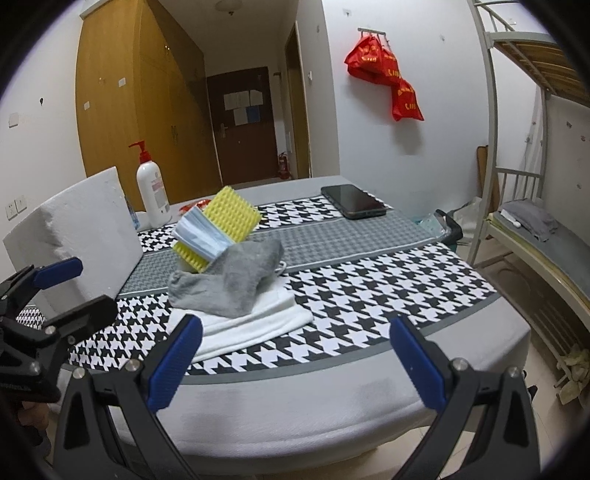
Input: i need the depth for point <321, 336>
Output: 17.6 centimetres.
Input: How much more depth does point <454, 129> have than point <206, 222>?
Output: 98.5 centimetres.
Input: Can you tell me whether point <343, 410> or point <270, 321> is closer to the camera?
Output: Point <343, 410>.
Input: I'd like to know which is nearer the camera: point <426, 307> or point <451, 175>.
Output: Point <426, 307>.
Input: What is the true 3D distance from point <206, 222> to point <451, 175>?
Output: 190.9 centimetres.
